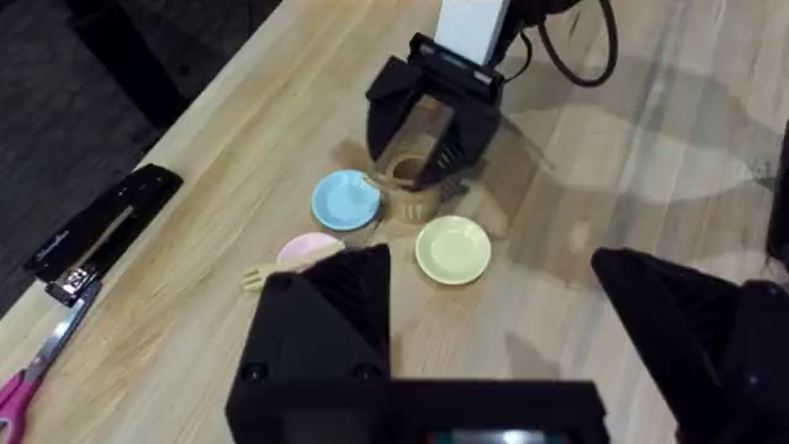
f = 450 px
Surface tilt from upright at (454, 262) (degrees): 86
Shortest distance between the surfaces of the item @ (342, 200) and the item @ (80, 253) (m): 0.165
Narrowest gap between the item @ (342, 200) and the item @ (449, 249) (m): 0.057
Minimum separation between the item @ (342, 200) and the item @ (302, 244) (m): 0.011
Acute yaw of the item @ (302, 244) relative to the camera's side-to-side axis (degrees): 21
